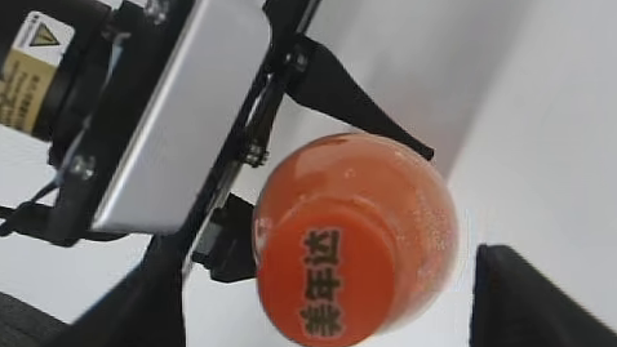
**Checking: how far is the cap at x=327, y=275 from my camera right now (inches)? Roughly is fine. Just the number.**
5

